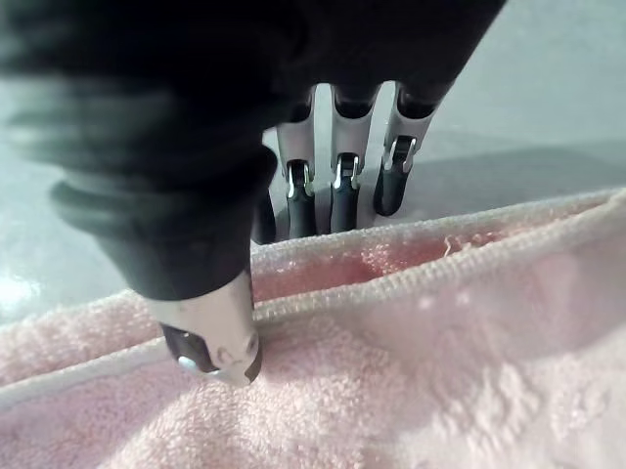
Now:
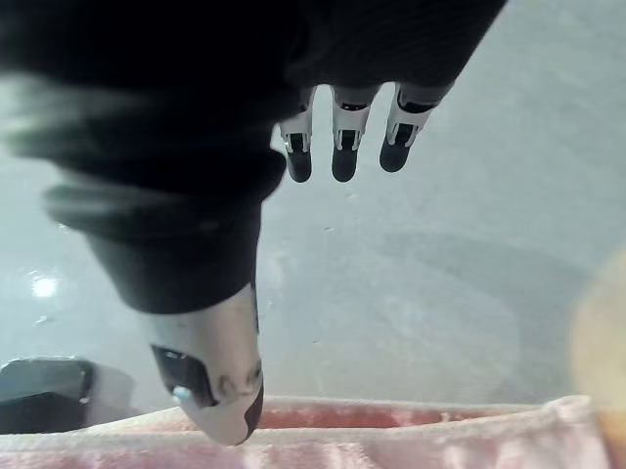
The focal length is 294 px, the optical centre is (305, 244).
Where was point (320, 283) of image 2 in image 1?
hidden
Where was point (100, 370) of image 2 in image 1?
out of view
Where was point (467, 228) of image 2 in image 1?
hidden
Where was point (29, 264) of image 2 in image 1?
out of view
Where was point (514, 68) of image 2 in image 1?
out of view
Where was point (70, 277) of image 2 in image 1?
out of view
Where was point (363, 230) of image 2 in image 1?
hidden
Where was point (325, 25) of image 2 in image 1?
on the gripper
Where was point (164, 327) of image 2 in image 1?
on the gripper
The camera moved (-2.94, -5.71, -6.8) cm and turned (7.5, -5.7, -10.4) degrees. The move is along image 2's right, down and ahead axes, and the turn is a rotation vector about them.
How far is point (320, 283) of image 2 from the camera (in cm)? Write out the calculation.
Match in image 1: hidden, so can't triangulate
Depth by eye ~ 23.1 cm
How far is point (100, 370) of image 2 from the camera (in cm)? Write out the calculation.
Match in image 1: out of view, so can't triangulate
Depth by eye ~ 21.8 cm
